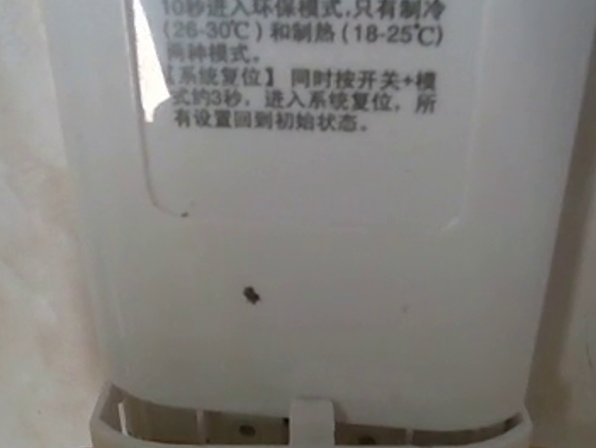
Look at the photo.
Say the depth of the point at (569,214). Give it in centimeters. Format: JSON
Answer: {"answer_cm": 8.3}
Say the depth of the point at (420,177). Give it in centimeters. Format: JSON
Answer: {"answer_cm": 6.5}
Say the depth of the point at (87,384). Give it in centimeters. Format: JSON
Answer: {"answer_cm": 10.5}
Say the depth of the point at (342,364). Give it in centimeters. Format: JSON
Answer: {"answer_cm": 7.4}
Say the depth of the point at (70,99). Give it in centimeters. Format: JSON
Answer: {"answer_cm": 6.7}
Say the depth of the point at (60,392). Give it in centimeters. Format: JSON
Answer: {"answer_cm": 10.6}
